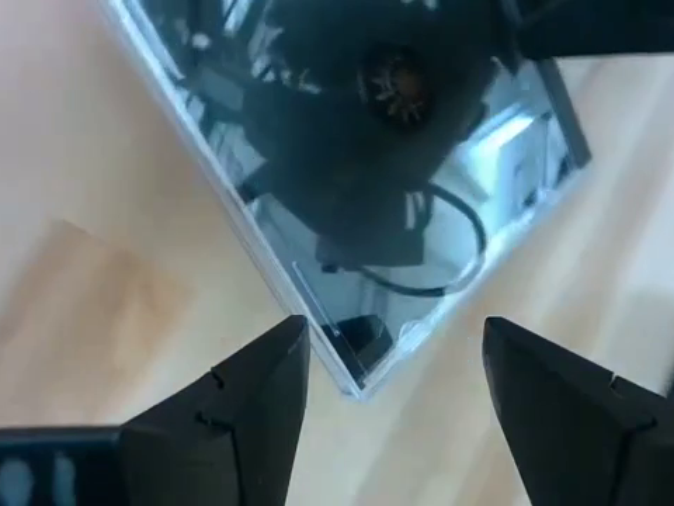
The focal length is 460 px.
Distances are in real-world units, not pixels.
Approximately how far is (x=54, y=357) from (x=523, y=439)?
0.469 ft

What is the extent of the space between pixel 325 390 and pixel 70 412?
0.286ft

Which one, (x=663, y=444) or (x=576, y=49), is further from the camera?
(x=576, y=49)

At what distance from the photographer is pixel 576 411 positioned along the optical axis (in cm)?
6.8

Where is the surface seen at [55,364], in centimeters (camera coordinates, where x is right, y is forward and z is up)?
(-9.1, 15.0, -3.6)

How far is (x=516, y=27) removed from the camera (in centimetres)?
15.0

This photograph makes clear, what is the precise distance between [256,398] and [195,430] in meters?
0.012

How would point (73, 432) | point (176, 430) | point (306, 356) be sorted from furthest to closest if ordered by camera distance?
point (306, 356), point (176, 430), point (73, 432)

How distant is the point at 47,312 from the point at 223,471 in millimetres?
121

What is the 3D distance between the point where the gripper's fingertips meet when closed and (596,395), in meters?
0.049

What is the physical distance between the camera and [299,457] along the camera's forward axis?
0.176 metres

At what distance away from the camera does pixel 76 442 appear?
3.5 centimetres

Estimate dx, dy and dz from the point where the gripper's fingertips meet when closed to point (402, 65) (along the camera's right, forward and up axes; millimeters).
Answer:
(7, 47, 85)

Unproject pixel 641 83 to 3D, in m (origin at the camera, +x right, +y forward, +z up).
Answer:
(0.151, 0.217, 0.084)

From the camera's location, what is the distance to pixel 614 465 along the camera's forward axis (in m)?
0.060

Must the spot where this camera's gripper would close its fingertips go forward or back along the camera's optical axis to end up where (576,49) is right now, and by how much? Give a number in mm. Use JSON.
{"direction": "forward", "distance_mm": 32}

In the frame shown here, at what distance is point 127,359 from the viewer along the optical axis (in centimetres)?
15.9

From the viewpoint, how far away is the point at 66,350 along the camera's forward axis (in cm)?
15.1

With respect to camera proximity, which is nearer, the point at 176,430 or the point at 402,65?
the point at 176,430

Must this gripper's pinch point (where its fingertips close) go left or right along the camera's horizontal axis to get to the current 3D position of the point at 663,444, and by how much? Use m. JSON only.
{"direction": "right", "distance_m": 0.024}

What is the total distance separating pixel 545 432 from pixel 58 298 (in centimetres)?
14.6

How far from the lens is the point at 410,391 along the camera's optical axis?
19.0 cm

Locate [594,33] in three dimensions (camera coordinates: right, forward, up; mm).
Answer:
(78, 134, 67)

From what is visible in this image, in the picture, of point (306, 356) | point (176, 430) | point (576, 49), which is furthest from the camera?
point (576, 49)

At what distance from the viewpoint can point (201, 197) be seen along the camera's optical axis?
164 mm

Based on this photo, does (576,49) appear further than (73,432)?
Yes

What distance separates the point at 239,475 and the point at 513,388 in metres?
0.056
